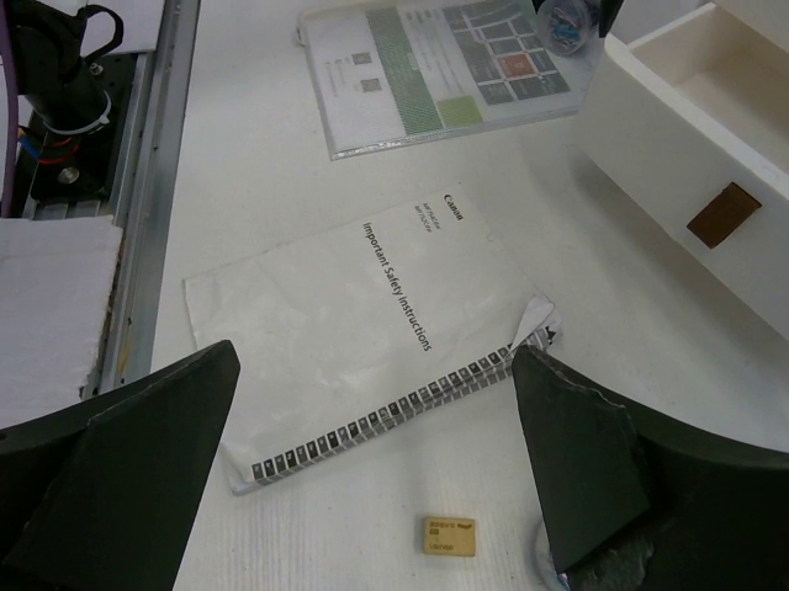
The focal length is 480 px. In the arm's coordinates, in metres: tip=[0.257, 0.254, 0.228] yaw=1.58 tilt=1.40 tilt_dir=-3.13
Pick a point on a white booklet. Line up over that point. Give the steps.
White booklet: at (365, 323)
Going straight down, the gripper lands at: (381, 476)
Gap right in the picture ≈ -0.015 m
Gap up in the picture ≈ 0.112 m
Picture right, in the arm's axes = (cos(yaw), sin(yaw)) = (cos(1.58), sin(1.58)) = (-0.009, 1.000)
Picture up, in the arm's axes = (-sin(yaw), cos(yaw)) = (-1.000, -0.009)
Move = gap right · picture right + gap up · picture up = -0.015 · (-0.009, 1.000) + 0.112 · (-1.000, -0.009) = (-0.112, -0.016) m
Goal = tip + move = (0.257, 0.254) + (-0.112, -0.016) = (0.145, 0.238) m
Distance to move = √((-0.112)² + (-0.016)²) = 0.113 m
Lined up before the move (within 0.02 m)? 0.113 ≥ 0.02, so no
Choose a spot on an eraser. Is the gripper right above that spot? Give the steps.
Eraser: at (450, 536)
Going straight down, the gripper lands at: (381, 476)
Gap right in the picture ≈ 0.045 m
Gap up in the picture ≈ -0.038 m
Picture right, in the arm's axes = (cos(yaw), sin(yaw)) = (cos(1.58), sin(1.58)) = (-0.009, 1.000)
Picture up, in the arm's axes = (-sin(yaw), cos(yaw)) = (-1.000, -0.009)
Move = gap right · picture right + gap up · picture up = 0.045 · (-0.009, 1.000) + (-0.038) · (-1.000, -0.009) = (0.038, 0.045) m
Goal = tip + move = (0.257, 0.254) + (0.038, 0.045) = (0.295, 0.299) m
Distance to move = √(0.038² + 0.045²) = 0.059 m
Lined up (within 0.02 m)? 0.059 ≥ 0.02, so no
